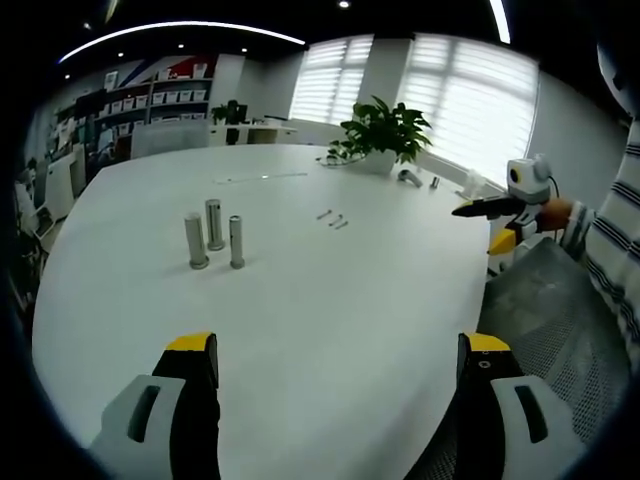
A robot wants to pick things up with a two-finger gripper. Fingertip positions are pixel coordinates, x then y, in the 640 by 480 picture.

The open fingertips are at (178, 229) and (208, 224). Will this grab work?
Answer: No

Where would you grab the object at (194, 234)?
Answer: [[178, 243], [212, 237]]

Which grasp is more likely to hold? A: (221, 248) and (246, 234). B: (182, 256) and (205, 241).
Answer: A

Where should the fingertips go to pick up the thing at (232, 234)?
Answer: [[226, 249], [244, 235]]

